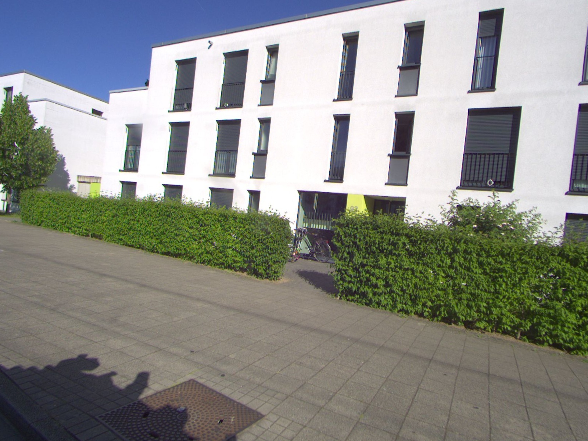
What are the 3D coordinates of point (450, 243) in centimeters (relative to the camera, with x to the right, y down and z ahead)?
(257, 37, 586)

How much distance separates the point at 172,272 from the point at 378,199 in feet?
26.8

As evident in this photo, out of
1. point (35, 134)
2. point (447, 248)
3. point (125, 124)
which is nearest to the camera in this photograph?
point (447, 248)

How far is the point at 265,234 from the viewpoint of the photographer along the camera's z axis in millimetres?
8290

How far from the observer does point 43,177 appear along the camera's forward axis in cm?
2136

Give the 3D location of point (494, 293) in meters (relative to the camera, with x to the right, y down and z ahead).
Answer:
(3.19, 1.11, 5.65)

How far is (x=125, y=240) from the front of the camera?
12.0 m

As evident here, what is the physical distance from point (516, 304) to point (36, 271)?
8203mm

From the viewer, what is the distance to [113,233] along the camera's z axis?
12.4m

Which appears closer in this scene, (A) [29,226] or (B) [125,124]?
(A) [29,226]

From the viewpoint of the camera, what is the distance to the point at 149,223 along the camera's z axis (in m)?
11.1

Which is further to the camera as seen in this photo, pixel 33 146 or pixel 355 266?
pixel 33 146

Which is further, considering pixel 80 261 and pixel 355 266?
pixel 80 261

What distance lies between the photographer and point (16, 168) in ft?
65.0

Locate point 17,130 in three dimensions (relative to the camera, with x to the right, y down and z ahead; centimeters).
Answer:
(-1469, -457, 1985)

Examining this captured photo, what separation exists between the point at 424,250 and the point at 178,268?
5.60m

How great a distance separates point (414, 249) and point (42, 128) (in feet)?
82.7

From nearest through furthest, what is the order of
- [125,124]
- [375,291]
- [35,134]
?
1. [375,291]
2. [125,124]
3. [35,134]

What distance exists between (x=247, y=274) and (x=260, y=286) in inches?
66.3

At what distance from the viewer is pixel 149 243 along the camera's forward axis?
11.1 metres

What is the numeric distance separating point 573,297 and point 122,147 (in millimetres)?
19720

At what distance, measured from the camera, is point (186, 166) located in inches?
662

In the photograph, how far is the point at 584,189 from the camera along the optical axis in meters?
9.59
